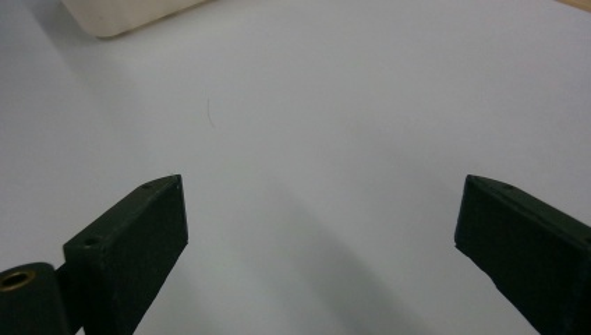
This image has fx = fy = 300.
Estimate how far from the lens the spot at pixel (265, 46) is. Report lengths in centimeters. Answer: 26.3
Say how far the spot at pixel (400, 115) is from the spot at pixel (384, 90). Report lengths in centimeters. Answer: 2.7
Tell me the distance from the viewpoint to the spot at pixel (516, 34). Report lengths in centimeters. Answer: 26.4
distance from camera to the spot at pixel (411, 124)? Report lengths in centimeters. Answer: 20.4
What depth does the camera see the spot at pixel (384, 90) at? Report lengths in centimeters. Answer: 22.5
